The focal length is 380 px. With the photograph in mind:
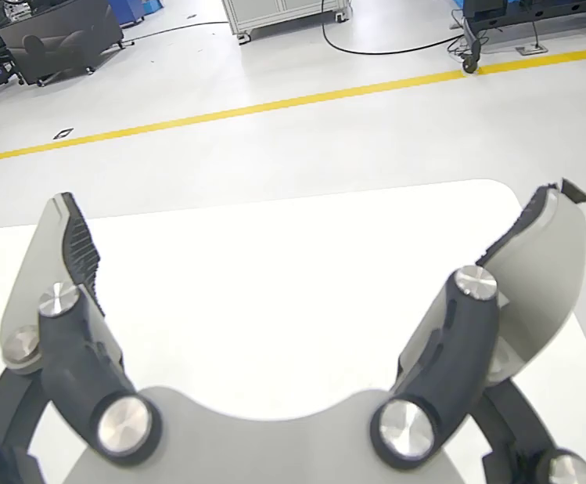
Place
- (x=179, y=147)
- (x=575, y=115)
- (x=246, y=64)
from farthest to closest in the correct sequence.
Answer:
(x=246, y=64)
(x=179, y=147)
(x=575, y=115)

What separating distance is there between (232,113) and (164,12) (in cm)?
329.8

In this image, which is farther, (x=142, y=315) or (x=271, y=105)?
(x=271, y=105)

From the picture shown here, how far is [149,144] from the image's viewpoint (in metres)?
2.007

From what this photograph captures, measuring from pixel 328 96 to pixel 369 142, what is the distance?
51.5 cm

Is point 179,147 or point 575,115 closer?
point 575,115

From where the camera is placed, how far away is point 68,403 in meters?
0.067

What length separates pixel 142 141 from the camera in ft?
6.743

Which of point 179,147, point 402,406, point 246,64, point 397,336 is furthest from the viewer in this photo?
point 246,64

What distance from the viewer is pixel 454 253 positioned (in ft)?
1.264

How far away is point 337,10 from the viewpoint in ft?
8.390

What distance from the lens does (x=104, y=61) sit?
3418 mm

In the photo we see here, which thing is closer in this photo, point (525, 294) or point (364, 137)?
point (525, 294)

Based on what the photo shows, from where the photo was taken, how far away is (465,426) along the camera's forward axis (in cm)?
29.1

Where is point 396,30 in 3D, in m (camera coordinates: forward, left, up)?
(2.310, -0.686, 1.403)

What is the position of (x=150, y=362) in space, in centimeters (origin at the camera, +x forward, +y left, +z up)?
(39.1, 14.5, -11.9)

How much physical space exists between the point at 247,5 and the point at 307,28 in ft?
1.666

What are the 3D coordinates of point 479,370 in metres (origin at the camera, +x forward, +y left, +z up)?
(0.073, -0.034, -0.024)

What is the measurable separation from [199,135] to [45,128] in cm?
145.2

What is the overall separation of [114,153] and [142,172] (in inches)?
13.83

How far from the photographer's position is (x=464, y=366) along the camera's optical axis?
0.073 metres

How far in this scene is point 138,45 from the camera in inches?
138.62

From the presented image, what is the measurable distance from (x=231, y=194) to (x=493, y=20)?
159.0cm
